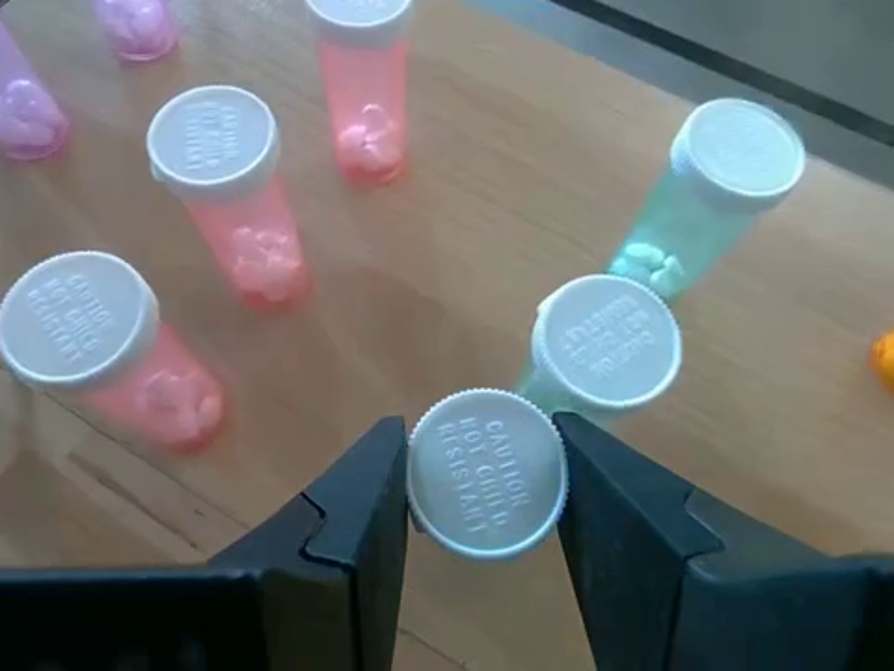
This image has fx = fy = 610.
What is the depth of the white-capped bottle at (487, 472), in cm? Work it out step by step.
Actual size ≈ 2.6 cm
Edge pixels: (487, 388), (487, 558)
Size in the image = 558 - 388 = 170 px
Depth = focal length · actual size / size in the image = 610 · 2.6 / 170 = 9.3 cm
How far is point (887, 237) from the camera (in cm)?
19.7
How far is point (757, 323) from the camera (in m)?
0.183
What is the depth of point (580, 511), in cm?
8.8
